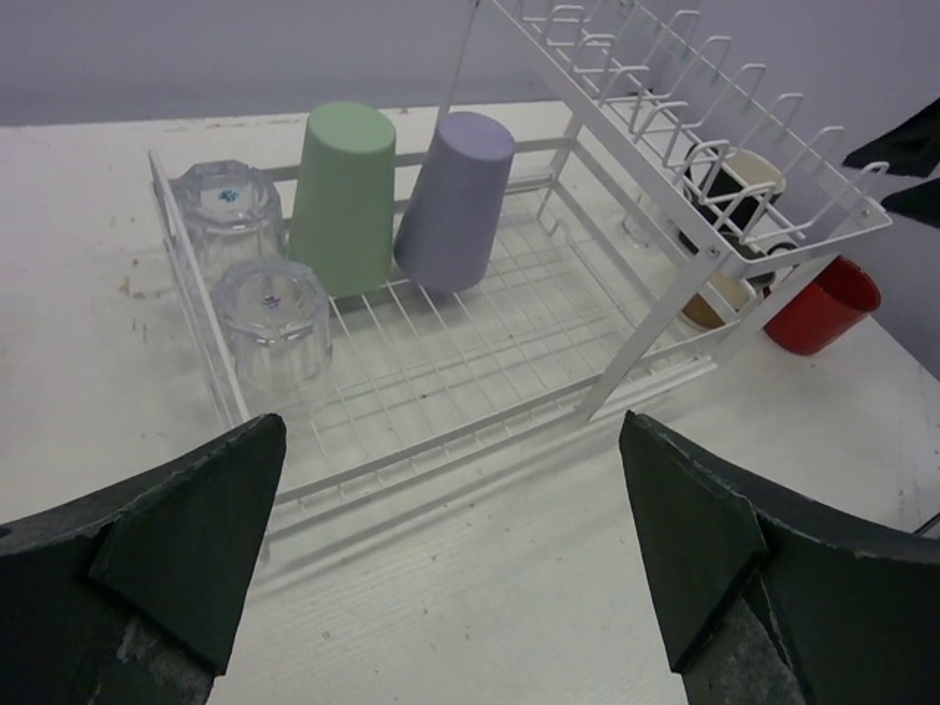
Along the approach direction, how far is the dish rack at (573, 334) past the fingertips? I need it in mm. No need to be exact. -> about 317mm
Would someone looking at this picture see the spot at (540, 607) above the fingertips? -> no
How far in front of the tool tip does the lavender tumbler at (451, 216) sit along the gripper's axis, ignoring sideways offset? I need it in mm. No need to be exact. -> about 297mm
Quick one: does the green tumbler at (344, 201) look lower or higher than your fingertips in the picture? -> higher
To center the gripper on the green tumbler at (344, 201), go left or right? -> left
